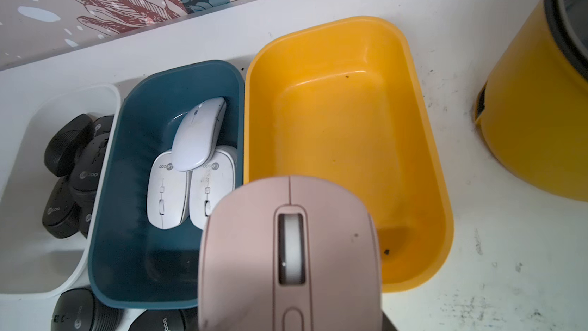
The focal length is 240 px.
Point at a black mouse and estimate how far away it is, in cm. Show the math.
Pixel: (83, 181)
Endpoints: (78, 204), (93, 138)
Apparent span = √((93 − 78)² + (204 − 138)²) = 68 px
True span ≈ 8.2 cm
Distance from the camera = focal length × true span ÷ apparent span = 240 × 8.2 ÷ 68 = 28.9 cm
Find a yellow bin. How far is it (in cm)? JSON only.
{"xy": [336, 123], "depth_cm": 28.4}
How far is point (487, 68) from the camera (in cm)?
26.1
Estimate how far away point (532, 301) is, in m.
0.200
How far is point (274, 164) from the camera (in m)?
0.283
